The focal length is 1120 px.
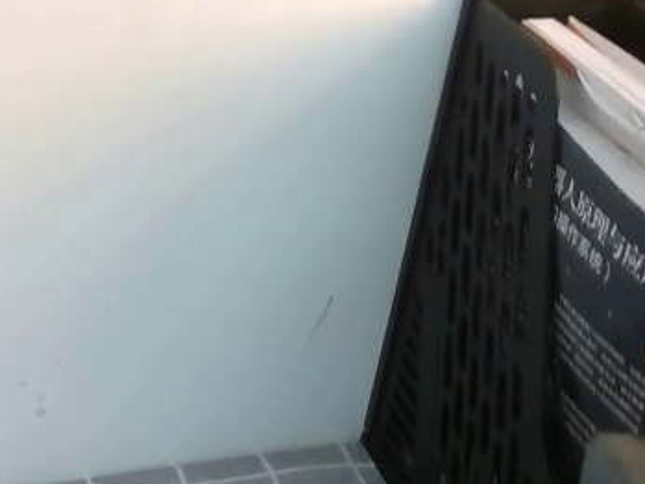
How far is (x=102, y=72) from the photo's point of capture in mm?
500

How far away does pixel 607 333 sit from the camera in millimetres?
443

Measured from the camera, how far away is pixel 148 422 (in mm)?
620

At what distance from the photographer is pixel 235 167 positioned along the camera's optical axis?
0.557 metres

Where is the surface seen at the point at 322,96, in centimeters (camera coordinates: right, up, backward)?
(0.0, 7.2, -55.7)

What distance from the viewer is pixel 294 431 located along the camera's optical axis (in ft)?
2.204

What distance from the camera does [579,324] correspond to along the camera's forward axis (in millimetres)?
463

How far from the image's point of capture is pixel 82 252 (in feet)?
1.786

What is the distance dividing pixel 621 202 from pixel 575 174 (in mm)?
36

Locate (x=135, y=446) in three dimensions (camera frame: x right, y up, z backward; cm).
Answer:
(-10.5, -11.5, -62.4)

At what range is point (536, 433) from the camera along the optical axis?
0.508 meters

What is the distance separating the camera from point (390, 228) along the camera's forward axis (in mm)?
621

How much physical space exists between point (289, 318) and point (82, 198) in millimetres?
150

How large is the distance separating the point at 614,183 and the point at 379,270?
0.724 ft

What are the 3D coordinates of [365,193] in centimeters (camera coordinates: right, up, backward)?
(2.3, 2.6, -60.1)

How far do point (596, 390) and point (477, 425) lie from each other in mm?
112

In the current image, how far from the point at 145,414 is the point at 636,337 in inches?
11.52
